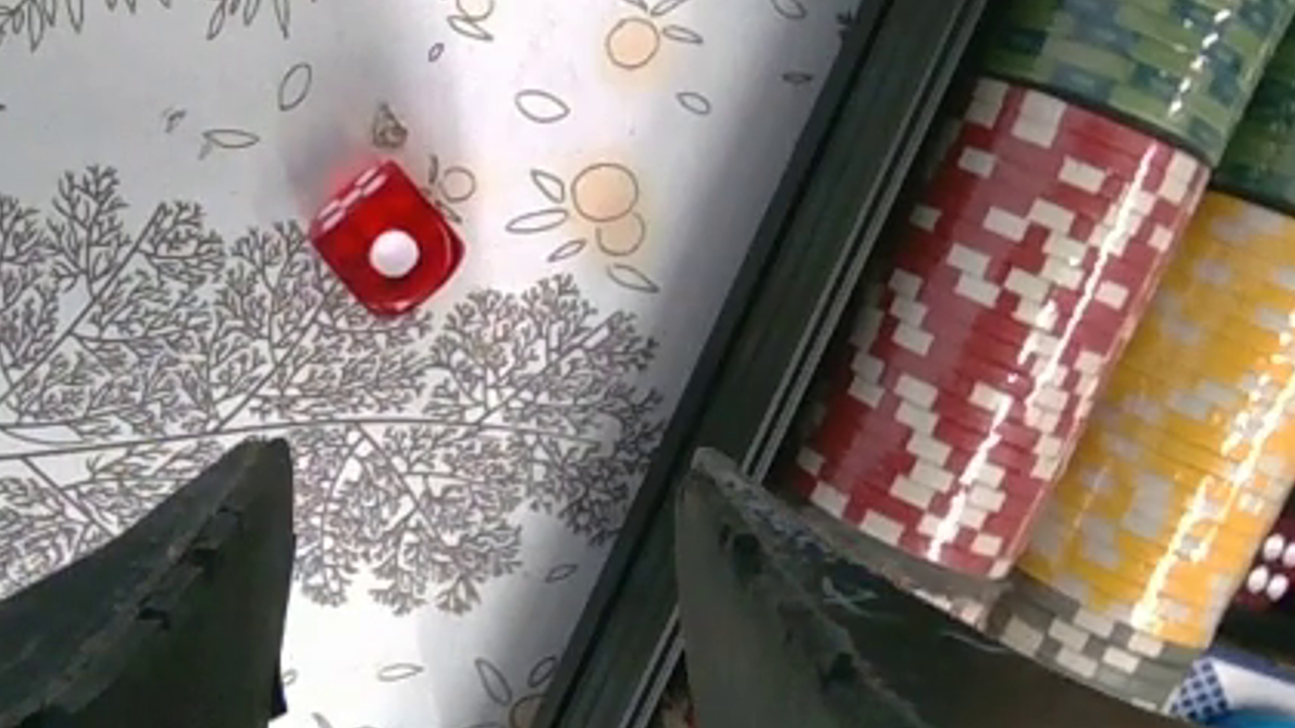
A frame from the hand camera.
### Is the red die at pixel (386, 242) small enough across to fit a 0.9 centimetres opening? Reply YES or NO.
NO

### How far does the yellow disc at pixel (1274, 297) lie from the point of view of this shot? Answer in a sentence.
The depth at the yellow disc at pixel (1274, 297) is 19.9 centimetres.

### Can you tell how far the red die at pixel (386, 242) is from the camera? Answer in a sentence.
The range from the camera to the red die at pixel (386, 242) is 19.2 centimetres.

